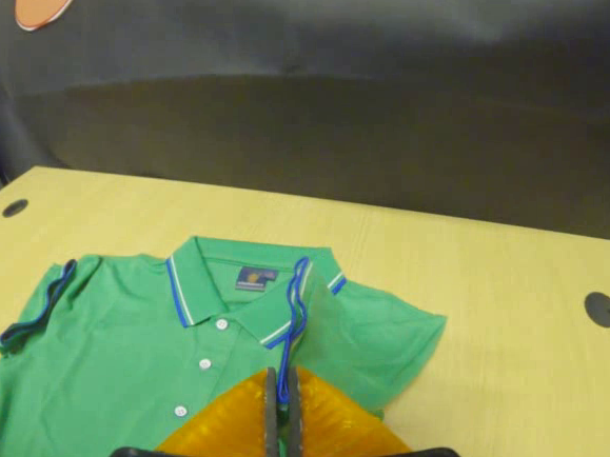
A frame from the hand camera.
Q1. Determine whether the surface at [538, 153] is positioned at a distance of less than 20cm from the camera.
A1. No.

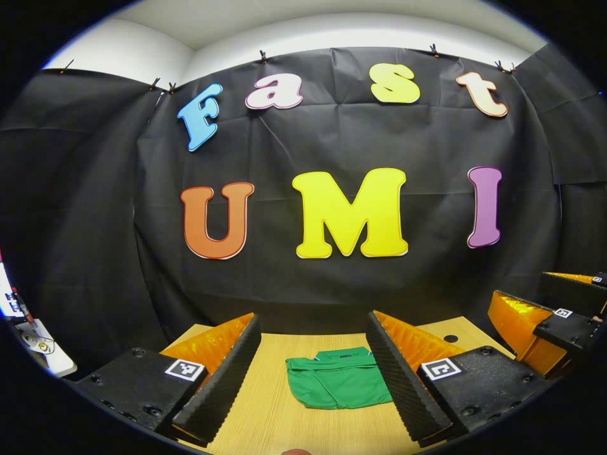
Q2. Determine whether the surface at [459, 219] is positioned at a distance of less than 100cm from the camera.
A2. Yes.

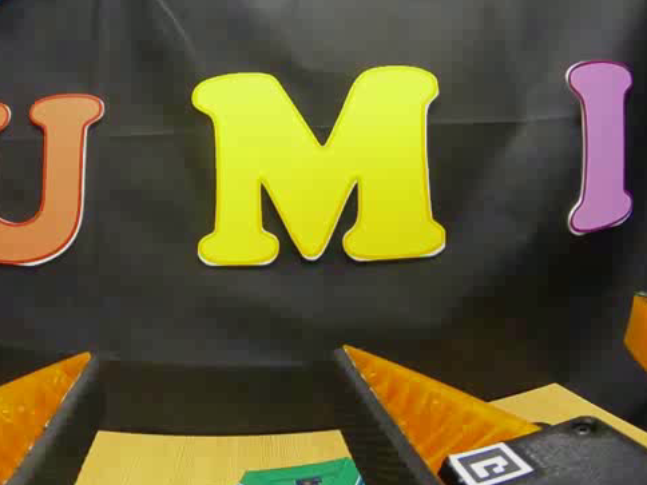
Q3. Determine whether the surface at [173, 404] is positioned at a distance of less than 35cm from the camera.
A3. No.

